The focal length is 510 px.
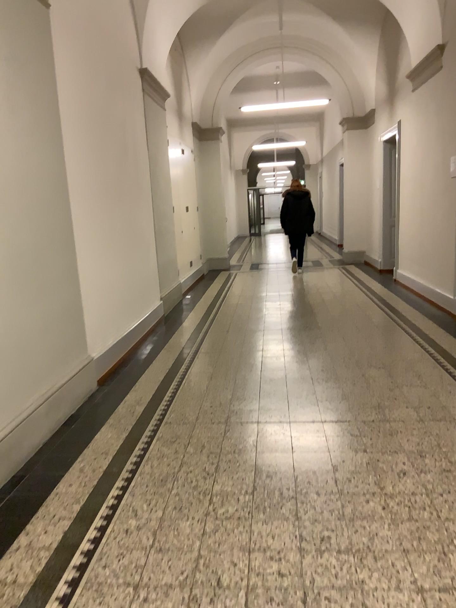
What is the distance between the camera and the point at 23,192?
2990mm

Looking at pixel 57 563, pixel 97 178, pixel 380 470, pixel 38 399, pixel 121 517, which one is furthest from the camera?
pixel 97 178

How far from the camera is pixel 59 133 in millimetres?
3627

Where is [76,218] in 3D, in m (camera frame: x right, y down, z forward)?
(-1.15, -0.60, 3.84)

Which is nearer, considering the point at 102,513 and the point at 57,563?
the point at 57,563

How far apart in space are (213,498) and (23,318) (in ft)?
4.91

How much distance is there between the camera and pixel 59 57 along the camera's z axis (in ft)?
12.5

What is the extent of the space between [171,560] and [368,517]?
853mm

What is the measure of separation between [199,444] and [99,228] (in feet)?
7.26

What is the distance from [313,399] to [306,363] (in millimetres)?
809

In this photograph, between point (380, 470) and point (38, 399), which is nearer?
point (380, 470)

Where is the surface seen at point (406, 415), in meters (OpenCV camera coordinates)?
(1.13, 0.75, 3.19)

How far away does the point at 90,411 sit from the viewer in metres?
3.46

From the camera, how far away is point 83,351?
12.6 feet

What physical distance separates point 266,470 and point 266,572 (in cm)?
74

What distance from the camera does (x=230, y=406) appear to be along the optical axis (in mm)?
3441

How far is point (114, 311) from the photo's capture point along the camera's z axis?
184 inches

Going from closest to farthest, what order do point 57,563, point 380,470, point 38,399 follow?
1. point 57,563
2. point 380,470
3. point 38,399

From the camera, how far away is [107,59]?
4406mm

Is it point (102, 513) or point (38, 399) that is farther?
point (38, 399)

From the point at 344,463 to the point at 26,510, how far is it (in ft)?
5.14

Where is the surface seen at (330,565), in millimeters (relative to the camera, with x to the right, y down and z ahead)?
(385, 1000, 1887)

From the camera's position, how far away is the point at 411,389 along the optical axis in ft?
11.9
